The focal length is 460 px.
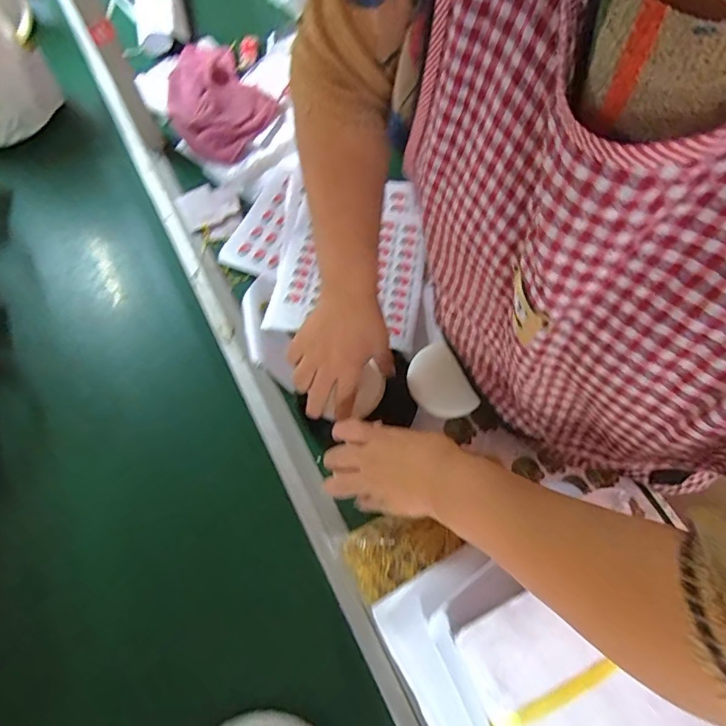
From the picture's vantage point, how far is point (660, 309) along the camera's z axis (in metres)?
0.223

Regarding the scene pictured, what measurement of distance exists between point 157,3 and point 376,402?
0.819m

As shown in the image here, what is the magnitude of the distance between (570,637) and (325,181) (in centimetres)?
41.8

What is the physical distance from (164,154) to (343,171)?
17.34 inches

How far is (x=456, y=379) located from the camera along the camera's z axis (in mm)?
494

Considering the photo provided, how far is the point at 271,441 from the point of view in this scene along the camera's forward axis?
0.546m

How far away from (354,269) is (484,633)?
0.313 metres

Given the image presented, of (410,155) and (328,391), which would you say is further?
(328,391)

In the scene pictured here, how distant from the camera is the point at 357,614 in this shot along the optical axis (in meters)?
0.458

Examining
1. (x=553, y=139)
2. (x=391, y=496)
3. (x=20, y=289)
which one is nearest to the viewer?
(x=553, y=139)

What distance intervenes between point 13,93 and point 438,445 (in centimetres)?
76.7

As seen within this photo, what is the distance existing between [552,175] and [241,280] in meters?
0.478

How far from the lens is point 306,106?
393 millimetres

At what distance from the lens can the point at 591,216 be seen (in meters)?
0.201

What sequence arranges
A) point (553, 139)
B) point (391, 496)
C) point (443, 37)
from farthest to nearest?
1. point (391, 496)
2. point (443, 37)
3. point (553, 139)

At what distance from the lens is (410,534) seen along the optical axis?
1.412ft

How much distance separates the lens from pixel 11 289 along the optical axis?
60.2 centimetres

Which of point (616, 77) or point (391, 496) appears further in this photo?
point (391, 496)

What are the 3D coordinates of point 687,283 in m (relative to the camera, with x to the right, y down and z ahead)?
(0.147, -0.036, 0.207)

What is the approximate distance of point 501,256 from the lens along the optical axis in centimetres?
29.4

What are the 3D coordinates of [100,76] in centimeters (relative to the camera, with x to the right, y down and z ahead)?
(-40.4, -44.1, 70.4)

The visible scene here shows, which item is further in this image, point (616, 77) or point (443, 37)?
point (443, 37)

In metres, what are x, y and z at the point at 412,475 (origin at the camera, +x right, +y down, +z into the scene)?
(0.041, 0.094, 0.381)
